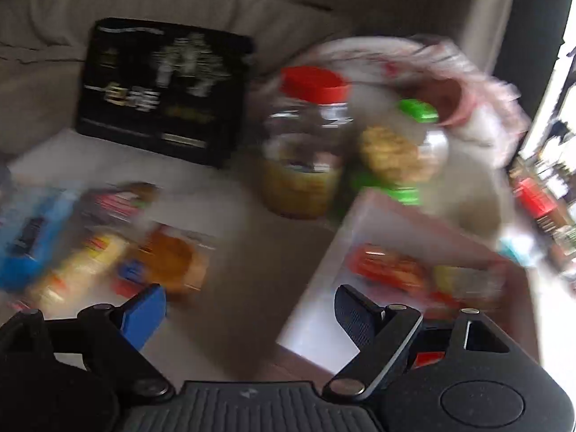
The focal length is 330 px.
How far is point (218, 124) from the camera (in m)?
0.386
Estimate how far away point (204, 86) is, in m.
0.378
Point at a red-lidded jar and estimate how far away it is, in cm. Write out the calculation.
Location: (308, 125)
Edge pixels: (285, 215), (323, 68)
Apparent size = √((323 - 285)² + (215 - 68)²) = 152 px
Actual size ≈ 15.7 cm
Distance from the camera = focal length · actual size / apparent size = 330 · 15.7 / 152 = 34.1 cm
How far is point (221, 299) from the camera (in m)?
0.258
